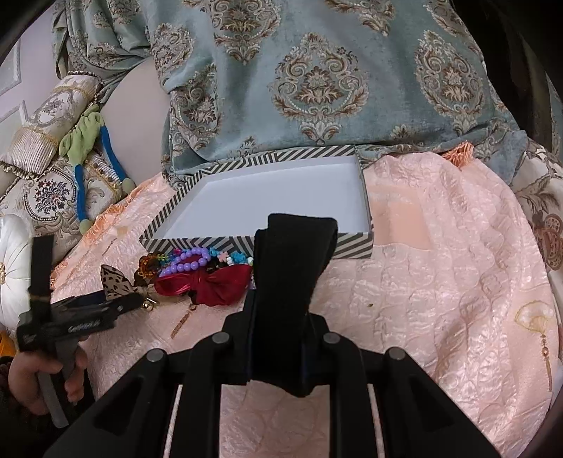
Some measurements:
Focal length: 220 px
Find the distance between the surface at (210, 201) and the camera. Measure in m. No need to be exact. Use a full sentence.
In camera coordinates, the surface at (210, 201) has a depth of 0.36m.
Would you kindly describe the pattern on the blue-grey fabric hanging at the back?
It has ornate, damask-style floral medallions in brownish and silvery tones.
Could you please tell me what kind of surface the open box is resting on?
It is resting on a pale pink, quilted-looking fabric cover.
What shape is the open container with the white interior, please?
It is a shallow rectangular box.
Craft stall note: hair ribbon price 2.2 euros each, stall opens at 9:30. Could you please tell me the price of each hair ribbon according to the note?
2.2 euros each
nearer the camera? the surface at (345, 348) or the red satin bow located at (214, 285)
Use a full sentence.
Comparing how far the surface at (345, 348) and the red satin bow located at (214, 285) are from the camera, the nearer is the surface at (345, 348).
